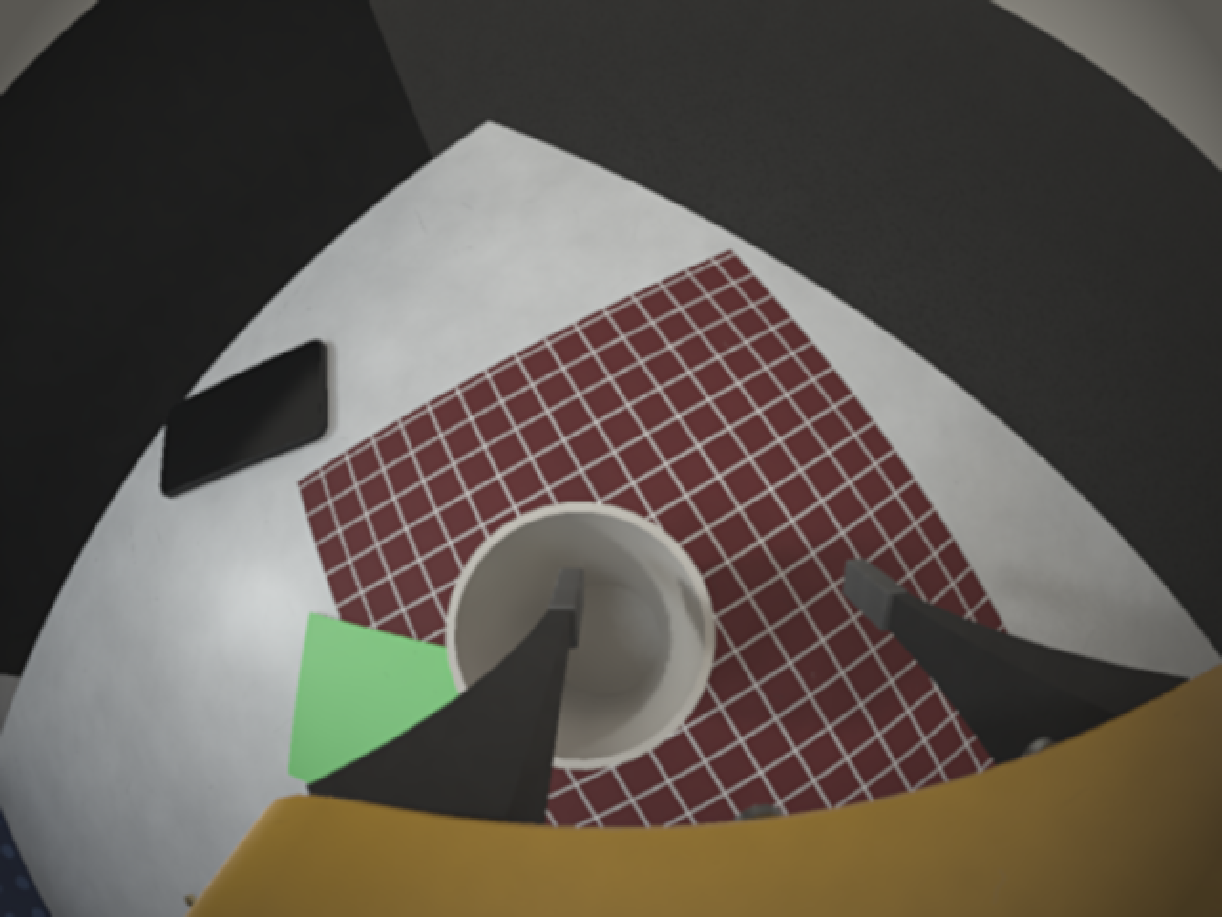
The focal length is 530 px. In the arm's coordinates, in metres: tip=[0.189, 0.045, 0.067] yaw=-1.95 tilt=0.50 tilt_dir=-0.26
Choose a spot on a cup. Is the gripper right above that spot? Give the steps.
Cup: at (610, 627)
Where the gripper would land: (694, 608)
Error right in the image ≈ -0.040 m
Error up in the image ≈ -0.008 m
Image right, in the arm's axes = (cos(yaw), sin(yaw)) = (cos(-1.95), sin(-1.95)) = (-0.370, -0.929)
Image up, in the arm's axes = (-sin(yaw), cos(yaw)) = (0.929, -0.370)
Move = error right · image right + error up · image up = -0.040 · (-0.370, -0.929) + (-0.008) · (0.929, -0.370) = (0.007, 0.040) m
Goal = tip + move = (0.189, 0.045) + (0.007, 0.040) = (0.196, 0.085) m
Length of the move = √(0.007² + 0.040²) = 0.041 m
Lined up (within 0.02 m)? 0.041 ≥ 0.02, so no
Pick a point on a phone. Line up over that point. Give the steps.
Phone: at (247, 419)
Where the gripper would land: (694, 608)
Error right in the image ≈ -0.280 m
Error up in the image ≈ 0.110 m
Image right, in the arm's axes = (cos(yaw), sin(yaw)) = (cos(-1.95), sin(-1.95)) = (-0.370, -0.929)
Image up, in the arm's axes = (-sin(yaw), cos(yaw)) = (0.929, -0.370)
Move = error right · image right + error up · image up = -0.280 · (-0.370, -0.929) + 0.110 · (0.929, -0.370) = (0.206, 0.219) m
Goal = tip + move = (0.189, 0.045) + (0.206, 0.219) = (0.395, 0.264) m
Length of the move = √(0.206² + 0.219²) = 0.301 m
Lined up to begin with (within 0.02 m)? 0.301 ≥ 0.02, so no
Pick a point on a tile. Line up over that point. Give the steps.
Tile: at (359, 692)
Where the gripper would land: (694, 608)
Error right in the image ≈ -0.169 m
Error up in the image ≈ -0.048 m
Image right, in the arm's axes = (cos(yaw), sin(yaw)) = (cos(-1.95), sin(-1.95)) = (-0.370, -0.929)
Image up, in the arm's axes = (-sin(yaw), cos(yaw)) = (0.929, -0.370)
Move = error right · image right + error up · image up = -0.169 · (-0.370, -0.929) + (-0.048) · (0.929, -0.370) = (0.018, 0.175) m
Goal = tip + move = (0.189, 0.045) + (0.018, 0.175) = (0.207, 0.220) m
Length of the move = √(0.018² + 0.175²) = 0.176 m
Lined up to begin with (within 0.02 m)? 0.176 ≥ 0.02, so no
